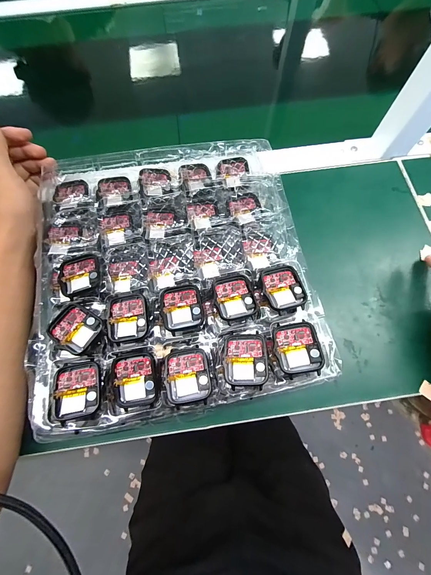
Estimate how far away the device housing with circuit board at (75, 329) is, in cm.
23.8
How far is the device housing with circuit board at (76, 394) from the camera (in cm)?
22.0
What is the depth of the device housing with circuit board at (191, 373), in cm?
22.7
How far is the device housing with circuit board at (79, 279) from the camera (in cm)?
25.8
